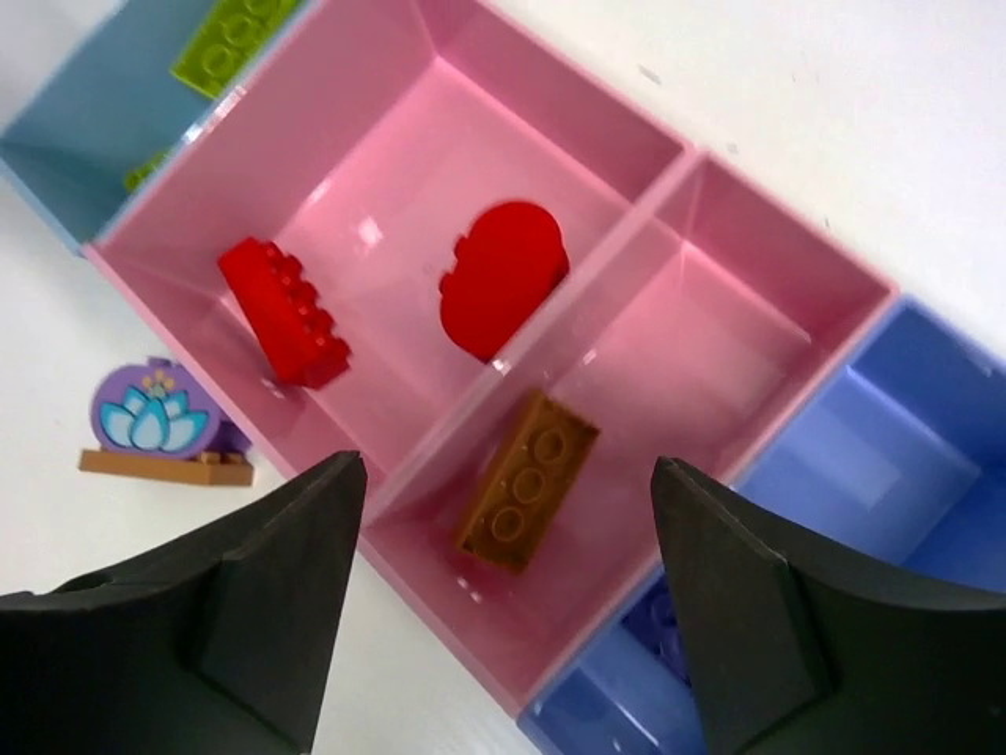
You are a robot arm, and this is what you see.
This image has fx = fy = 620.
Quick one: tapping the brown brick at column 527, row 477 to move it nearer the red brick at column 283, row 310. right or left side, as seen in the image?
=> right
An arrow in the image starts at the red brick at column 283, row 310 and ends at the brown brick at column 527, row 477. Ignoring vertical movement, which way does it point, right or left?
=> right
